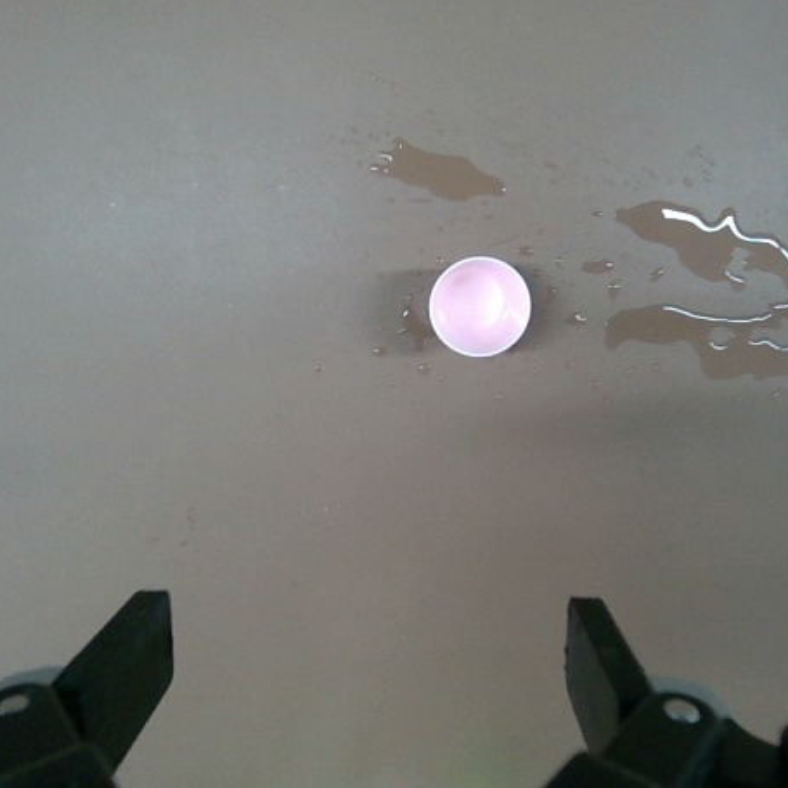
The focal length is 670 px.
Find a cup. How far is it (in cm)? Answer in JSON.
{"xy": [480, 305], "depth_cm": 53.9}
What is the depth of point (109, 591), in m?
0.649
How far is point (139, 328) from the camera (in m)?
0.602
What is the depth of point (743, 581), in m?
0.640
